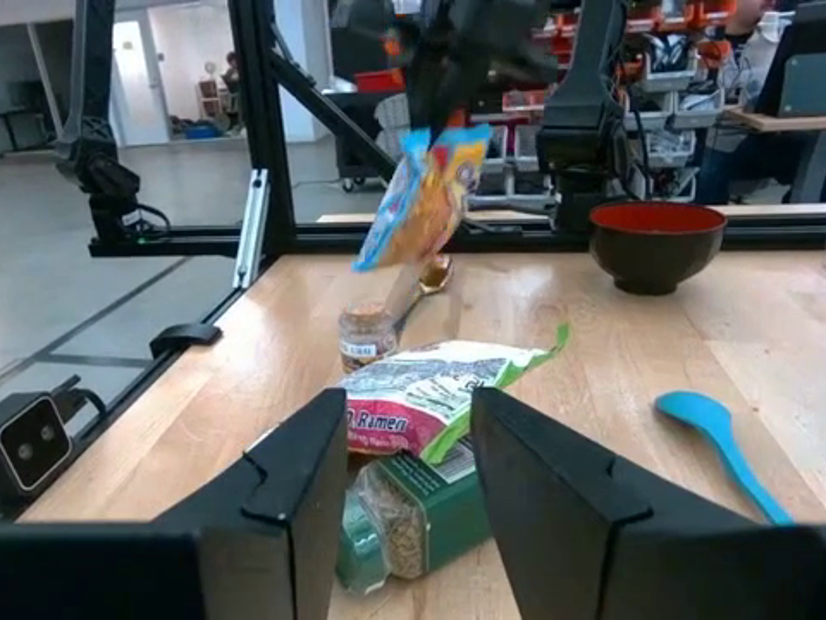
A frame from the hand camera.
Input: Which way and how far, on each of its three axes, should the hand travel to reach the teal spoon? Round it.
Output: Right: 19 centimetres, down: 11 centimetres, forward: 20 centimetres.
